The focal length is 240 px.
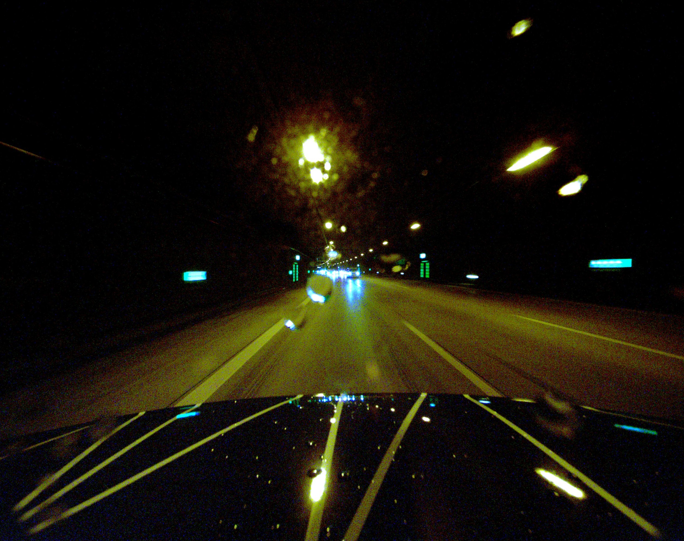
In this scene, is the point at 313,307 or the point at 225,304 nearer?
the point at 313,307

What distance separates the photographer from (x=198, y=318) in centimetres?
835

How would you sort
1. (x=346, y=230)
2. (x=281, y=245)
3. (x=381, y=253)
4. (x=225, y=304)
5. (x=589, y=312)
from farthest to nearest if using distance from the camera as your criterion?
(x=381, y=253), (x=281, y=245), (x=346, y=230), (x=225, y=304), (x=589, y=312)

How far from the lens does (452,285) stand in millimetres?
20213

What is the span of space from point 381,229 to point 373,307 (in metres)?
11.3

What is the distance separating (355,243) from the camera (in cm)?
3141

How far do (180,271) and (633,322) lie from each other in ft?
45.0

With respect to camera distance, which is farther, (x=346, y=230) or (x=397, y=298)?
(x=346, y=230)

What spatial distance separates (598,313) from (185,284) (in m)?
13.9

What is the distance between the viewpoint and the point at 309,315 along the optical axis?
9201 millimetres

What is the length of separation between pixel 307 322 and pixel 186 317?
448 centimetres

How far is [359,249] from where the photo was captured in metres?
40.1

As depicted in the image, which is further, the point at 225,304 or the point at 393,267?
the point at 393,267

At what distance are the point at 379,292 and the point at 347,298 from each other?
4145 mm

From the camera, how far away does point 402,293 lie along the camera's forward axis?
15607 millimetres

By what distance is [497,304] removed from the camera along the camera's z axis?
399 inches

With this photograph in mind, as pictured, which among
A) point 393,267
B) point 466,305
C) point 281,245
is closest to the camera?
point 466,305

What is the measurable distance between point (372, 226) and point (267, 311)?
1143cm

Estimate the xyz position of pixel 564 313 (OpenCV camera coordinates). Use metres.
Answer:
(7.32, 1.34, 7.94)

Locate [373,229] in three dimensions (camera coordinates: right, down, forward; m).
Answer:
(2.53, -3.68, 20.30)

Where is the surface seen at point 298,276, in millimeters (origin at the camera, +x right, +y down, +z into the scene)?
(-6170, 453, 33309)

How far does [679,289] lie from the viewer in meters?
7.49

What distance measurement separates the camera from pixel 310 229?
20.3 metres
